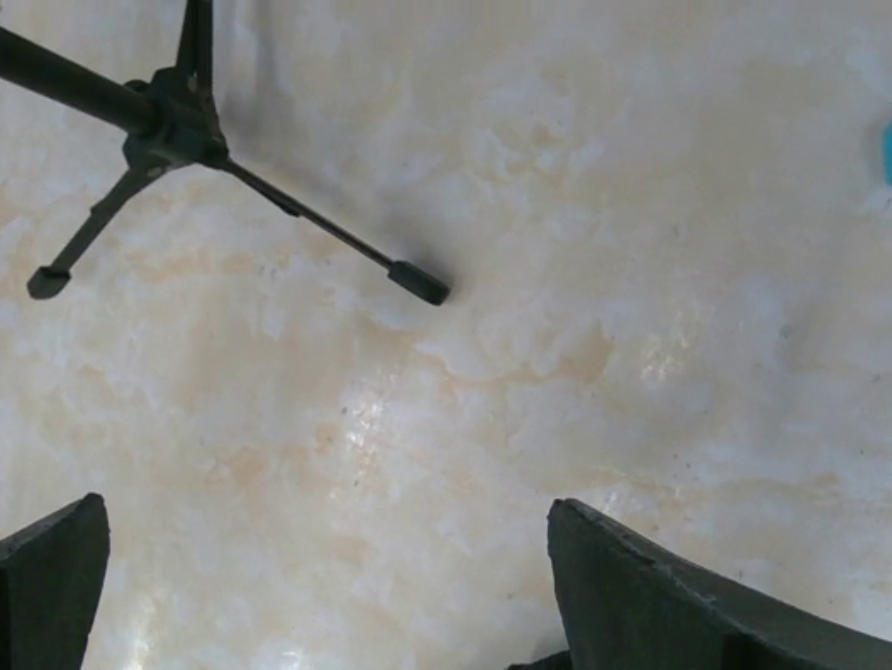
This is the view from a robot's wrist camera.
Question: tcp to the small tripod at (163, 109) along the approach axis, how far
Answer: Approx. 0.167 meters.

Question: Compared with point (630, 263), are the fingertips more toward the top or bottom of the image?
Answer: The fingertips are nearer the bottom of the image than point (630, 263).

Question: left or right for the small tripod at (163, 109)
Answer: Left, I think.

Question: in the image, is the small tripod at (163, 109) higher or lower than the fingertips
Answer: The small tripod at (163, 109) is higher in the image.

